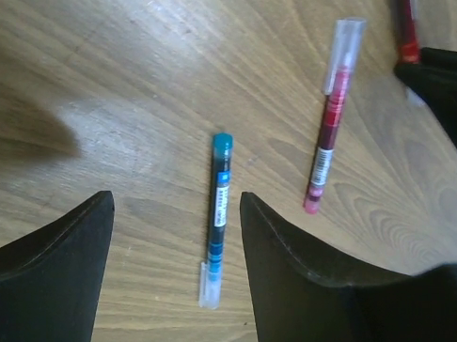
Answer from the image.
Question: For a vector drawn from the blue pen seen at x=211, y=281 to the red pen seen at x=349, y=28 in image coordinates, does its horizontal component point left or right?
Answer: right

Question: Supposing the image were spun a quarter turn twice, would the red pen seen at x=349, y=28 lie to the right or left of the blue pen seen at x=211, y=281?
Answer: left

